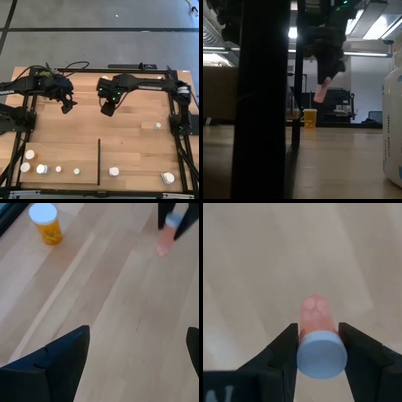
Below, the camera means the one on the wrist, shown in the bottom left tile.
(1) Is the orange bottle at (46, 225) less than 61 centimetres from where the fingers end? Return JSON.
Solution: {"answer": true}
